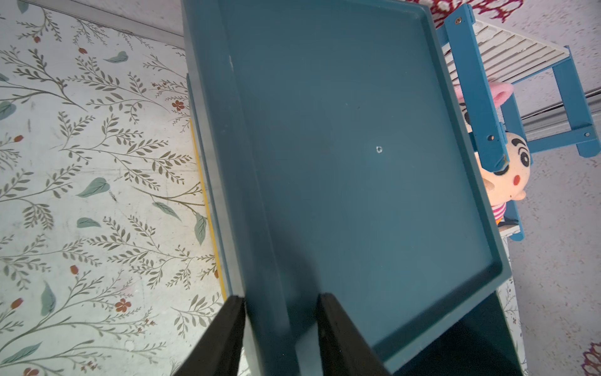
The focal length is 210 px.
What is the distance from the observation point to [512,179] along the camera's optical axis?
12.30 inches

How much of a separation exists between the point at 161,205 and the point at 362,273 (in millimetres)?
260

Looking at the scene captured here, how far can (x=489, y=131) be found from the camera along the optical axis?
0.215m

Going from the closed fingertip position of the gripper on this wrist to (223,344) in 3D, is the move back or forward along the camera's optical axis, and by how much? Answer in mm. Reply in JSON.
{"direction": "back", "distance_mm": 34}

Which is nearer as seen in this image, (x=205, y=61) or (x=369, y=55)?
(x=205, y=61)

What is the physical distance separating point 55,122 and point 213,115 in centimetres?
28.6

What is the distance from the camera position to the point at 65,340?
220 millimetres

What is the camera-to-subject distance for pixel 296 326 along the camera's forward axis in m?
0.086

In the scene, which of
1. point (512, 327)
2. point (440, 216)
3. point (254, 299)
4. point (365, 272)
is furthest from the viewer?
point (512, 327)

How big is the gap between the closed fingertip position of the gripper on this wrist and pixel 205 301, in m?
0.224

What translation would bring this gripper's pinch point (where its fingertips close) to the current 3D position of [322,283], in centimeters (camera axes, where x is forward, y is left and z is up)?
(-0.1, -1.6, 1.0)

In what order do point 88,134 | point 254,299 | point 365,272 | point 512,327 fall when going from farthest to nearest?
point 512,327, point 88,134, point 365,272, point 254,299

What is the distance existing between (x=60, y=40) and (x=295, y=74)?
0.341m

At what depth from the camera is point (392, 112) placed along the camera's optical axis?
5.35 inches

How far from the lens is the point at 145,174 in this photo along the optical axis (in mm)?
271

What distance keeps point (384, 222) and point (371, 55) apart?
10.2cm

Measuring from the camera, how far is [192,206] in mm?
286

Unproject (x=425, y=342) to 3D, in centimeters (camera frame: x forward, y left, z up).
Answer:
(10.7, -7.2, -7.5)

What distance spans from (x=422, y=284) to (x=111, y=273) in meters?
0.306

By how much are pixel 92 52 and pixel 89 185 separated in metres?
0.162

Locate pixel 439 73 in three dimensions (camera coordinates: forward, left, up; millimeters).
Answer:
(159, -117, 80)

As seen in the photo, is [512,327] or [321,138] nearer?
[321,138]

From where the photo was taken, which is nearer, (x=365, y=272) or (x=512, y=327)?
(x=365, y=272)

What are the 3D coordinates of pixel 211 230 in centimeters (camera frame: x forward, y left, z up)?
(28.8, 10.2, -5.6)

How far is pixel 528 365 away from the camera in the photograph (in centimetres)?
53.4

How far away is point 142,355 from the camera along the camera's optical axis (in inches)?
9.47

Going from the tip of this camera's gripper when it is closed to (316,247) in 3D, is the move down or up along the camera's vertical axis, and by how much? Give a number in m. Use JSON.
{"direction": "up", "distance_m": 0.024}
